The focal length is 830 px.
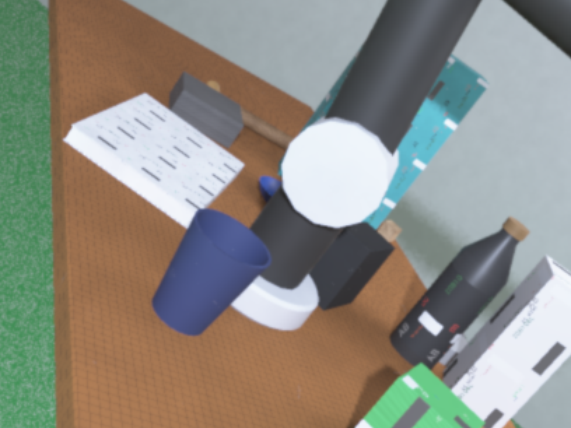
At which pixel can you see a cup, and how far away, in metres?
(209, 272), 0.709 metres

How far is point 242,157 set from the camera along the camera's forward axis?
1.248 metres

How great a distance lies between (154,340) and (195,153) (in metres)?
0.412

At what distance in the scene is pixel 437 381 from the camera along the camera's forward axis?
0.760 m

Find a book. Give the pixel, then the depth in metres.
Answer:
(157,155), 0.991 metres

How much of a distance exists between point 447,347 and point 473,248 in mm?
126

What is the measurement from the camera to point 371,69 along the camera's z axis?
782 millimetres

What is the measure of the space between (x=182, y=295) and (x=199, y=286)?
2.0cm

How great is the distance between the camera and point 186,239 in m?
0.722

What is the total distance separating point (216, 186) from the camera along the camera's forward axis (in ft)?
3.359

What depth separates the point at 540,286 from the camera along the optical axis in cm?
91.7

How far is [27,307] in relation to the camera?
7.016 ft

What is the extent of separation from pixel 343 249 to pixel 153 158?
248 millimetres

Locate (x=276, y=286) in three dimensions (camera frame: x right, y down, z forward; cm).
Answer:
(-0.9, 7.5, 85.7)

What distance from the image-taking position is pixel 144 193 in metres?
0.928

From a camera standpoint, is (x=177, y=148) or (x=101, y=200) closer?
(x=101, y=200)

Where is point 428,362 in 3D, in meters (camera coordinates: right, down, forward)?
(0.173, 0.179, 0.994)
